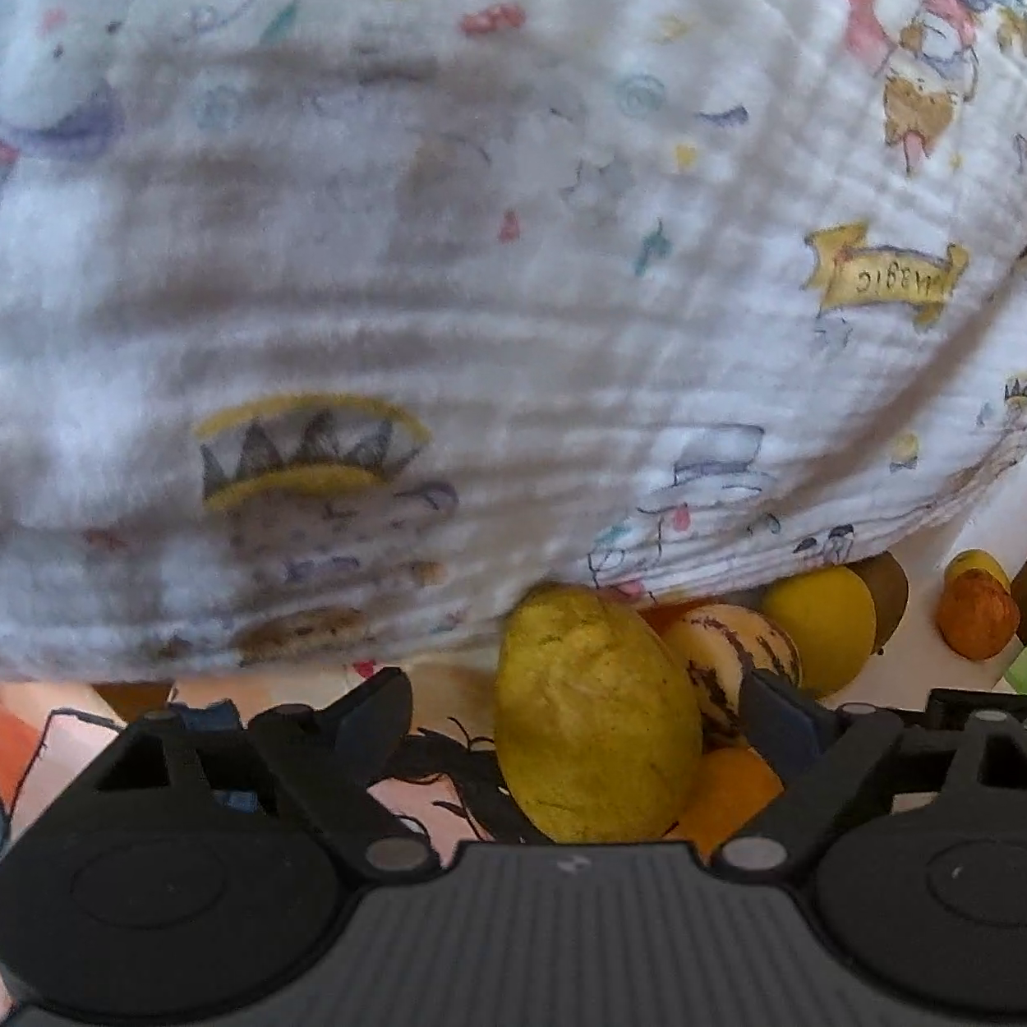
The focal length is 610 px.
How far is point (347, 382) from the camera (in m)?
0.080
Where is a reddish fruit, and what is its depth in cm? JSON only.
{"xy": [977, 617], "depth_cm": 35.4}
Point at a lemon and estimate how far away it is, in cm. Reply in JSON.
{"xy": [821, 625], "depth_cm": 23.8}
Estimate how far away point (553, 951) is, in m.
0.046
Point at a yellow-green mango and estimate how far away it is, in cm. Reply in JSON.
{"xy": [595, 716], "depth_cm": 13.5}
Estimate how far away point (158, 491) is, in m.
0.070
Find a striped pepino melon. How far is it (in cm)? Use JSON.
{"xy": [734, 658], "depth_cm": 17.8}
